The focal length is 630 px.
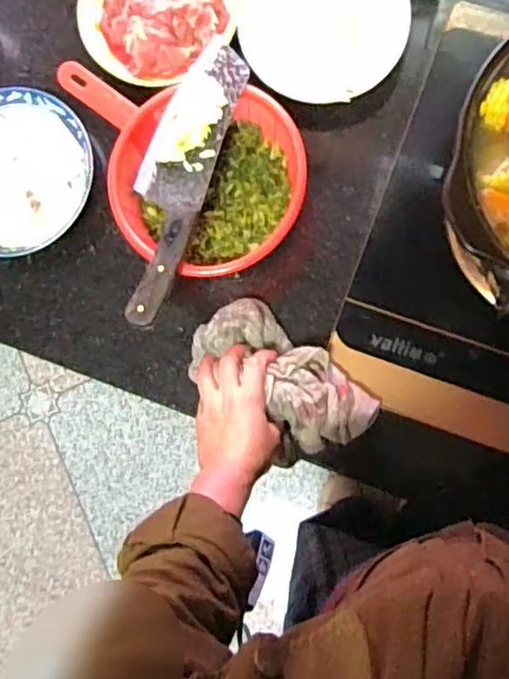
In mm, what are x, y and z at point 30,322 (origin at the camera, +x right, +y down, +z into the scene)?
(-246, -18, 703)

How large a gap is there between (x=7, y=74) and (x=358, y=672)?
0.74 m

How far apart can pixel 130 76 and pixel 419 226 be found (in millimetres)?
351

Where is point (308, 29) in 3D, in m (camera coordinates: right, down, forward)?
(0.058, -0.326, 0.685)

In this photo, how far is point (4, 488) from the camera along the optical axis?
1.42 metres

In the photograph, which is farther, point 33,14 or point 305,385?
point 33,14

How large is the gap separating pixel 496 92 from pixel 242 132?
0.25 metres

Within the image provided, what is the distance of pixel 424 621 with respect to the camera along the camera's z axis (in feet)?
0.92

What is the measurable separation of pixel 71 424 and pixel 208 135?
97.4 centimetres

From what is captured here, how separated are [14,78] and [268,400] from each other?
1.576 feet

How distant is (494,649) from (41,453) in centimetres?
129.9

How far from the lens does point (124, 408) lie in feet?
4.64

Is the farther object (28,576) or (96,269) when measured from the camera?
(28,576)

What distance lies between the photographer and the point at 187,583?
439 millimetres

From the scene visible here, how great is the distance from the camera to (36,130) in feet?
2.29

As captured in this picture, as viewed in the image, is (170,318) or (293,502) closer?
(170,318)

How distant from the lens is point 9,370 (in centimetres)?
144.6

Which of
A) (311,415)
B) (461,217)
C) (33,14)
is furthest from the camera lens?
(33,14)

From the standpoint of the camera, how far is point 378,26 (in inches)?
26.24

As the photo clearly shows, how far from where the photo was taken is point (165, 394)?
26.45 inches

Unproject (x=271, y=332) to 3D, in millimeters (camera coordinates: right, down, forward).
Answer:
(18, -6, 647)

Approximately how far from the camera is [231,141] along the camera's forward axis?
0.65 meters

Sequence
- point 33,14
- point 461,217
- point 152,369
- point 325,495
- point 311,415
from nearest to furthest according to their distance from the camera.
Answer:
1. point 461,217
2. point 311,415
3. point 152,369
4. point 33,14
5. point 325,495
